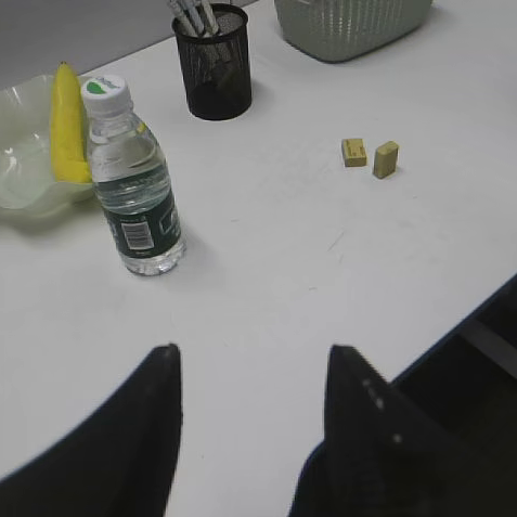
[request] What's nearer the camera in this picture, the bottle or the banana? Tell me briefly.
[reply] Should be the bottle.
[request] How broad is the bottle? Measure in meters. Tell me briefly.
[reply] That'd be about 0.055 m.
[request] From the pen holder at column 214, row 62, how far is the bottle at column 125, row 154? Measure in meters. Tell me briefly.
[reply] ~0.235 m
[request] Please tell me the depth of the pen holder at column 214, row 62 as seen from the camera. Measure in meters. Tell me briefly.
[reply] Approximately 0.569 m.
